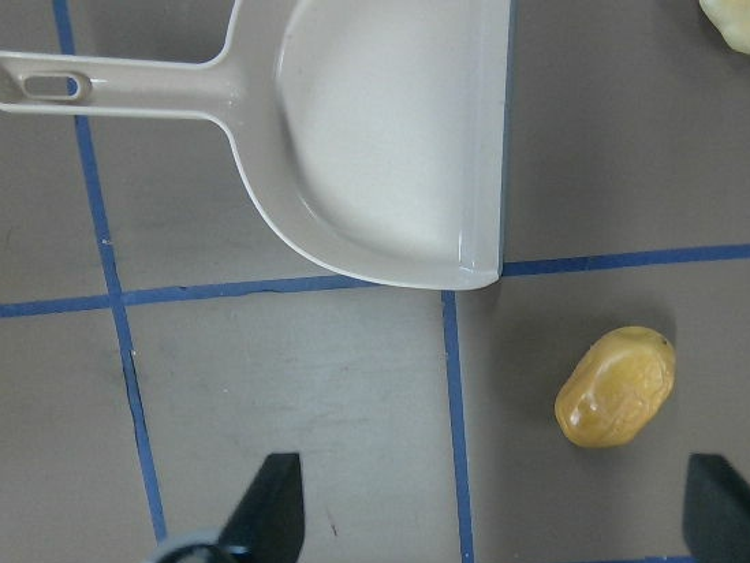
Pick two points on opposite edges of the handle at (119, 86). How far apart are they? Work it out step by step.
Physical span ≈ 3.3 cm
Edge pixels: (119, 114), (121, 58)
Span in pixels = √((121 - 119)² + (114 - 58)²) = 56 px
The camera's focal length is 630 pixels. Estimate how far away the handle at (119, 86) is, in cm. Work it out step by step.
Depth = focal length × physical span / span in pixels = 630 × 3.3 / 56 = 37.1 cm
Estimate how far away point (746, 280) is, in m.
0.447
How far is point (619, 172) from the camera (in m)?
0.435
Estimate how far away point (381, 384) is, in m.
0.478
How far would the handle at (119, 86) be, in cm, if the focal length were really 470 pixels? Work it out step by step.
Depth = focal length × physical span / span in pixels = 470 × 3.3 / 56 = 27.7 cm
